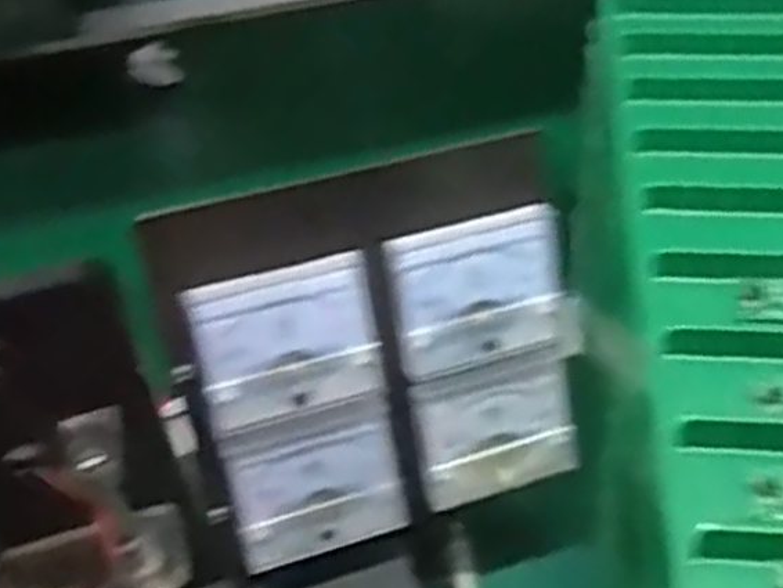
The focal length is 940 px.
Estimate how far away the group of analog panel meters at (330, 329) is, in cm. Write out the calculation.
Edges: (188, 408), (576, 317)
Physical size ≈ 15.5 cm
Apparent size = sqrt((576 - 188)^2 + (408 - 317)^2) = 399 px
Depth = focal length * physical size / apparent size = 940 * 15.5 / 399 = 36.5 cm
